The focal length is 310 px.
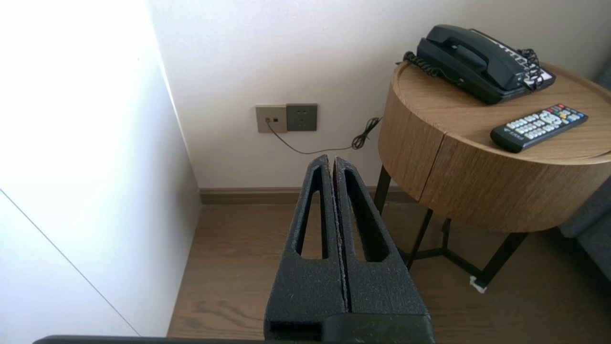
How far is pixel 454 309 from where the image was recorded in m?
0.871

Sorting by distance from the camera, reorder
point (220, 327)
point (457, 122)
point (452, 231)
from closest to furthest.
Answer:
point (457, 122), point (220, 327), point (452, 231)

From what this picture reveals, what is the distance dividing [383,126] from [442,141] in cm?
16.9

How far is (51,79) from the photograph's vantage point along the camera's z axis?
447mm

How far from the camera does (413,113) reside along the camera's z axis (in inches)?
20.53

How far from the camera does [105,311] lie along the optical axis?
0.581 meters

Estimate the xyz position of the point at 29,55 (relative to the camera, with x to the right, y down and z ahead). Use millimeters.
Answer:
(-369, -162, 410)

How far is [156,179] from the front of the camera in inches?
31.01

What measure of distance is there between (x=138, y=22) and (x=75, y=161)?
37.1cm

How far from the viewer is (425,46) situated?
0.631m

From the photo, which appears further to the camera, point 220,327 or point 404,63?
point 220,327

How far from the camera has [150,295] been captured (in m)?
0.749

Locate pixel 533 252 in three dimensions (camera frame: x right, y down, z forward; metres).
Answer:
(0.731, 0.242, 0.985)

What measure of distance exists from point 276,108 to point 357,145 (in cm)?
28.5

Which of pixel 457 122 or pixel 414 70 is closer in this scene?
pixel 457 122

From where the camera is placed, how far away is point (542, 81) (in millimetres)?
547

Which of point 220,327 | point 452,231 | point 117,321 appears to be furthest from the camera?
point 452,231

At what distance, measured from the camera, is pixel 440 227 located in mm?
1066

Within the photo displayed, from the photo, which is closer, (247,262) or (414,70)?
(414,70)

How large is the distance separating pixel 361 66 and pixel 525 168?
0.500 meters

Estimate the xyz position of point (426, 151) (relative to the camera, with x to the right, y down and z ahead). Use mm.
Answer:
(202, -42, 520)

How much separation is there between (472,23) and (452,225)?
649mm

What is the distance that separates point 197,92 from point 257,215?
0.466 meters
